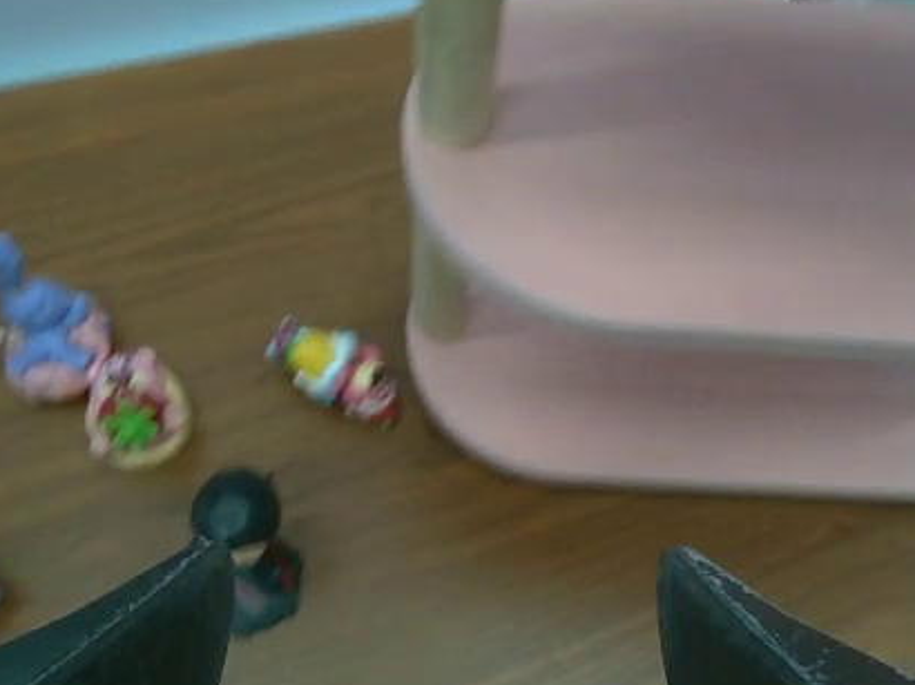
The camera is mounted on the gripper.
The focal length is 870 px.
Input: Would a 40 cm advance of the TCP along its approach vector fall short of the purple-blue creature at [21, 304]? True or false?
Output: False
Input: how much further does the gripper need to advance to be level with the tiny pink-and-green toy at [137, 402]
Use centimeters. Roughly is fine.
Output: 22 cm.
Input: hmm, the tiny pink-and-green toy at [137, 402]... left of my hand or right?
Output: From what I can see, left.
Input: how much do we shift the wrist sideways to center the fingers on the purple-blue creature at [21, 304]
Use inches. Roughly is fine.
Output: Looks like 9 in to the left.
